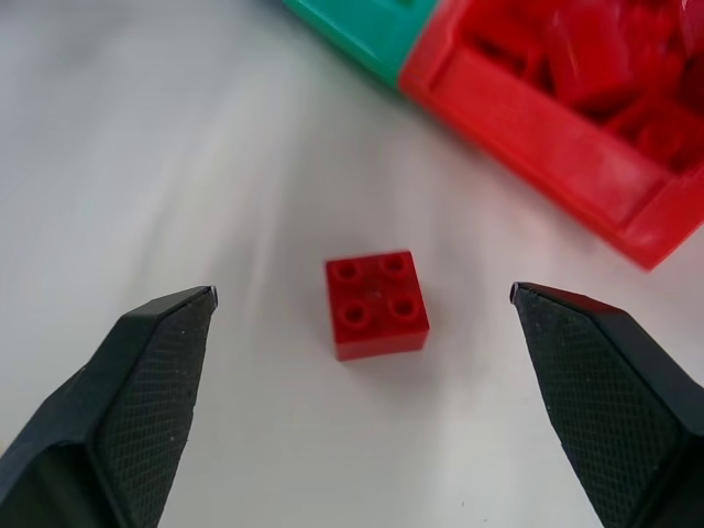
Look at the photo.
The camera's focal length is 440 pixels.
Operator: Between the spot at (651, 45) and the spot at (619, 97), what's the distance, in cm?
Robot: 2.1
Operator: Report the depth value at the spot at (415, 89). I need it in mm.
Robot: 181
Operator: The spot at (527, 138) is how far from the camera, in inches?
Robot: 6.3
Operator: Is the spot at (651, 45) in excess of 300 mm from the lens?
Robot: No
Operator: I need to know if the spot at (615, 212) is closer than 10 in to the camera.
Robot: Yes
